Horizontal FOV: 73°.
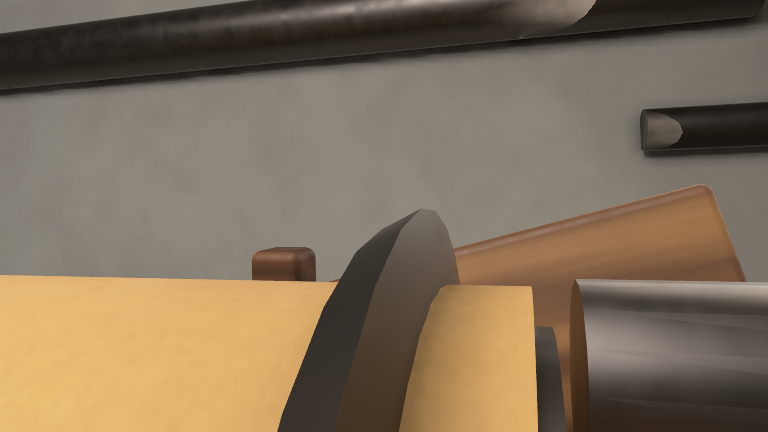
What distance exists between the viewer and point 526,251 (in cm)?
47.9

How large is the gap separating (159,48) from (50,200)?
64.9cm

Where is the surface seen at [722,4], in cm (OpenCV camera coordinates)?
(76.9, -48.0, 118.2)

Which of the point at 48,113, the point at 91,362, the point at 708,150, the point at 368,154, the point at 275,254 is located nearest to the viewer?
the point at 91,362

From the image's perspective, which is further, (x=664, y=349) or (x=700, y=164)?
(x=700, y=164)

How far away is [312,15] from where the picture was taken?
1.396m

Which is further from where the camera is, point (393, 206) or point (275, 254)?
point (393, 206)

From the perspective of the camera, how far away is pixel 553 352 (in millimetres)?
222

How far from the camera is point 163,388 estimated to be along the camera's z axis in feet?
0.654

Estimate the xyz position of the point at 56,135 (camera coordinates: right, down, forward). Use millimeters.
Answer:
(-1099, -270, 1747)

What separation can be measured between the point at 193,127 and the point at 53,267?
0.651 metres

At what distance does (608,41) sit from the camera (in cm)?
132.1

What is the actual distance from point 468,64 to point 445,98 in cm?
11.0

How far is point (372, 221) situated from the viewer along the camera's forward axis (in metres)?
1.419

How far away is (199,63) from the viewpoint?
61.12 inches

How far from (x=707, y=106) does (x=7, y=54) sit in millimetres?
2021

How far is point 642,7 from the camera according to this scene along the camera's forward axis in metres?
1.214

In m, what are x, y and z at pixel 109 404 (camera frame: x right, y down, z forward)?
(-0.104, 0.072, 0.198)

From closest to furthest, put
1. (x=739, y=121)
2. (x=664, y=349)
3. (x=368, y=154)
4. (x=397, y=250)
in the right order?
1. (x=397, y=250)
2. (x=664, y=349)
3. (x=739, y=121)
4. (x=368, y=154)

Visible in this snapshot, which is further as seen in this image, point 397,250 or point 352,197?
point 352,197

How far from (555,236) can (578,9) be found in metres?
0.974

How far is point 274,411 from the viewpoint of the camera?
18.3 centimetres

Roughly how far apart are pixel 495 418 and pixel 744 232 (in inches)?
50.66
